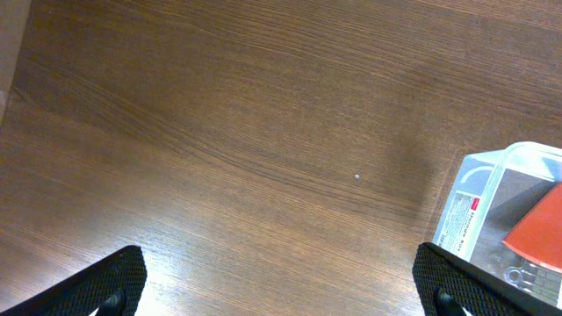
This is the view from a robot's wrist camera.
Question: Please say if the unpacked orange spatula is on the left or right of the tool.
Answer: Right

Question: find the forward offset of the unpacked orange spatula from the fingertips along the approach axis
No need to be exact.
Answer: 17 cm

